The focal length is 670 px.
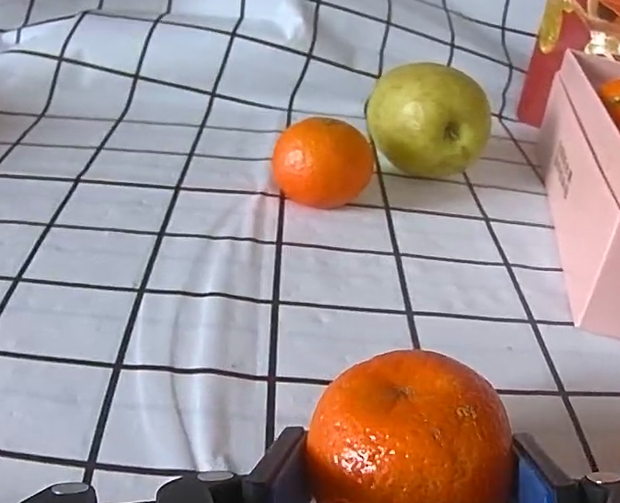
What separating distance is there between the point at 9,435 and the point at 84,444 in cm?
2.2

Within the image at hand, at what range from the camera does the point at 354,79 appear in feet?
1.302

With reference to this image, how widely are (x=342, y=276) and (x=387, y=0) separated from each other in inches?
9.38

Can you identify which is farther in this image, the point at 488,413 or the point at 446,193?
the point at 446,193

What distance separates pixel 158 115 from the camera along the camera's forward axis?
14.29 inches

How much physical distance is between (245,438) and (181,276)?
78mm

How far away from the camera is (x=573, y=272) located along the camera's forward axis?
0.252m

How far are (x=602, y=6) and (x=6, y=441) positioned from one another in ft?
1.290

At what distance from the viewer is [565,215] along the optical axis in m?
0.284

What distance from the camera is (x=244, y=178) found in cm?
30.8

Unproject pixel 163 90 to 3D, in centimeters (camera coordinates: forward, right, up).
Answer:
(37.2, -8.6, 9.3)

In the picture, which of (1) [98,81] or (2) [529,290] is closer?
(2) [529,290]

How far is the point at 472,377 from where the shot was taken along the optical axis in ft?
0.443

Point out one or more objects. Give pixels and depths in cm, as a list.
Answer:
- mandarin (409, 453): 12.0 cm

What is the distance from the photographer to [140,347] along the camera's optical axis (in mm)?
202

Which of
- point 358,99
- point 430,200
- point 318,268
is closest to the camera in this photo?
point 318,268

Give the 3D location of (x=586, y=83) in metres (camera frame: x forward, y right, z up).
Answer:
(0.292, 0.129, 0.082)

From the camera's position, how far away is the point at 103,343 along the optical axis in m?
0.201
